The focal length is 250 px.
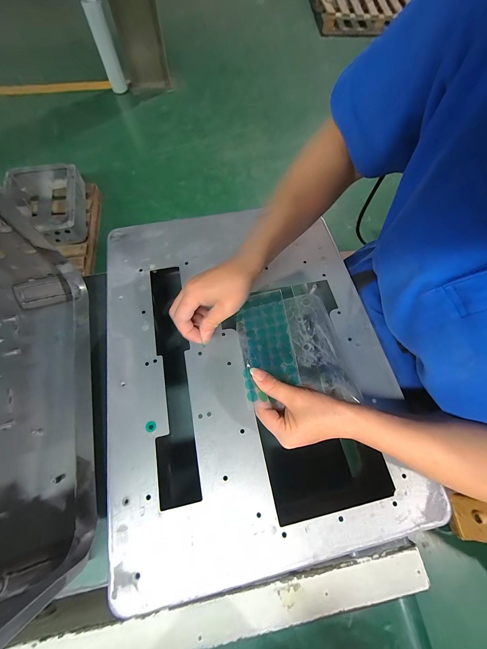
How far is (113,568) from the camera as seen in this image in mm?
235

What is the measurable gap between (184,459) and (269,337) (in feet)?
0.761

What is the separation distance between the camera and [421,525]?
0.254 m

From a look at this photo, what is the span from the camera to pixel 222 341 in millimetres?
326

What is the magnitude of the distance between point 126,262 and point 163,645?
0.493m

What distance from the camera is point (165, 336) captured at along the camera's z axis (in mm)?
467

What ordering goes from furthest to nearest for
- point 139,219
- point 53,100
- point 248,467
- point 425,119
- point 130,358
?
point 53,100
point 139,219
point 130,358
point 248,467
point 425,119

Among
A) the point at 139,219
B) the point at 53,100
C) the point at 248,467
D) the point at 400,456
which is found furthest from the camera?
the point at 53,100

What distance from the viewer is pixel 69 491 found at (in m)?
0.370

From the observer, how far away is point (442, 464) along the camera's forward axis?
0.728ft

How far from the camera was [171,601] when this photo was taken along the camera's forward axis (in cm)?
23.2

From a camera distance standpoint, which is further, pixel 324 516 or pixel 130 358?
pixel 130 358

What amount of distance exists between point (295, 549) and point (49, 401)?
0.426 metres

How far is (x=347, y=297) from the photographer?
0.357 meters

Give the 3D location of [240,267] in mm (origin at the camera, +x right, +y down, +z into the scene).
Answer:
(-4, -61, 268)

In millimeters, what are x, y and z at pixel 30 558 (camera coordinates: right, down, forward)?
(-290, 318, 341)

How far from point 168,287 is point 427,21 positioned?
44.5cm

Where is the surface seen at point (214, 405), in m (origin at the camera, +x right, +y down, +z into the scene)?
(-0.034, 0.095, 0.295)

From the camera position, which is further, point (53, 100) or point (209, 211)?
point (53, 100)

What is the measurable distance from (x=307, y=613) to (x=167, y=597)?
21.1 cm

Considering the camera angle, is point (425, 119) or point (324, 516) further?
point (324, 516)

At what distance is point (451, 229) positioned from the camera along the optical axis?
18.4cm

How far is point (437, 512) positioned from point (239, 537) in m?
0.205
